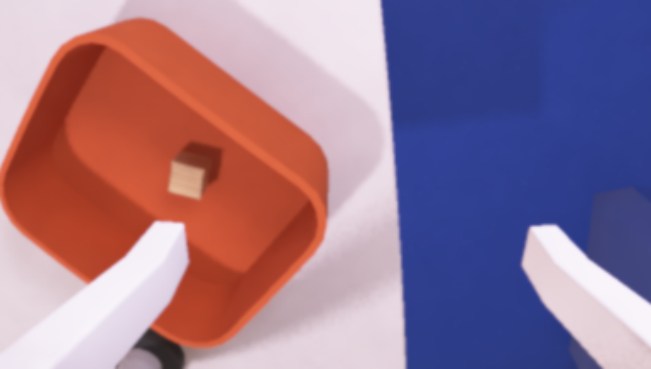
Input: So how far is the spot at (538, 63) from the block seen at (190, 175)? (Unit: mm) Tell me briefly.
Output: Looks like 1184 millimetres.
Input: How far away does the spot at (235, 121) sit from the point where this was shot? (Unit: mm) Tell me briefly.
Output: The spot at (235, 121) sits about 331 millimetres away.
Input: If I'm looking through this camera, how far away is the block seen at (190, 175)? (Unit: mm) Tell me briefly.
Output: The camera is 398 millimetres from the block seen at (190, 175).
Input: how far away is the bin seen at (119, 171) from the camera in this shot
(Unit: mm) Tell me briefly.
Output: Somewhere near 430 millimetres.
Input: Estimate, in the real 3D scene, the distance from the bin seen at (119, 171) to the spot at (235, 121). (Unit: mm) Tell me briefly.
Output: roughly 165 millimetres
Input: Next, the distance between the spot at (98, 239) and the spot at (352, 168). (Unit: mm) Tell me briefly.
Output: About 237 millimetres, straight-line.
